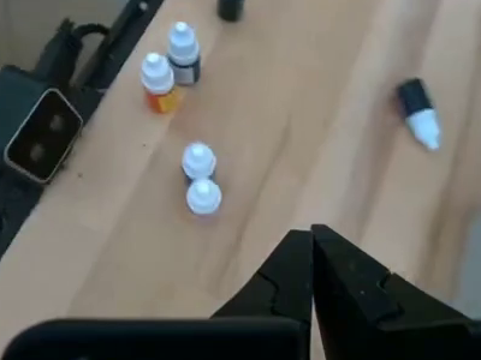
* **depth at the small white-capped bottle at x=183, y=54:** 21.9 cm
* **the small white-capped bottle at x=183, y=54 breadth:** 1.7 cm
